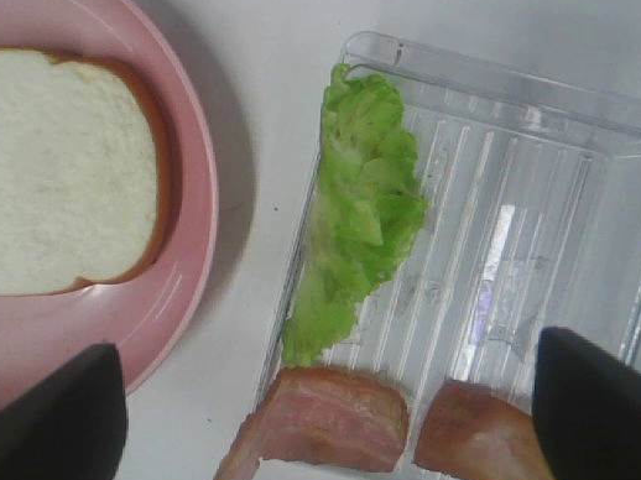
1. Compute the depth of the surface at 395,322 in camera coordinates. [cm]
28.0 cm.
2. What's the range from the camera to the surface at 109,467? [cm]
11.4 cm.
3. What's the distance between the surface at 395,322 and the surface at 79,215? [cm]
14.2 cm.
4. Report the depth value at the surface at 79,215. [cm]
25.0 cm.
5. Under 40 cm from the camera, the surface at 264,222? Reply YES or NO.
YES.
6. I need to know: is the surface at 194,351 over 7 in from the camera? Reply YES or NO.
YES.
